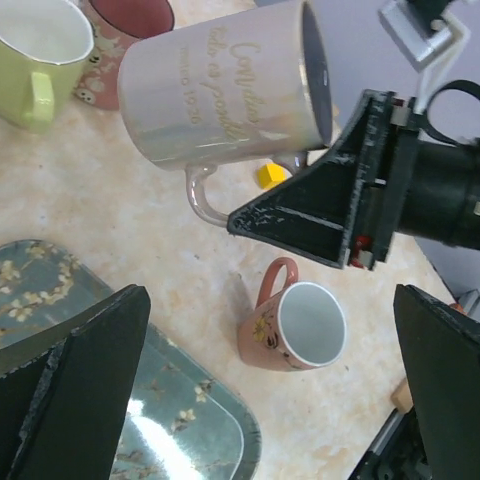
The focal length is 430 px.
Is the blossom-patterned tray seen at x=190, y=434 on the left or right of the gripper as seen in the photo? -> Pretty sure it's left.
Relative to the gripper, how far over to the left or right is the pink mug seen at x=129, y=20, in inches? -> Looks like 5.4 inches left.
How far does the hand need to go straight ahead to be even with the pink mug seen at x=129, y=20, in inches? -> Still 13.7 inches.
How far does the hand need to go straight ahead to be even with the blossom-patterned tray seen at x=190, y=434, in inches? -> Roughly 1.5 inches.
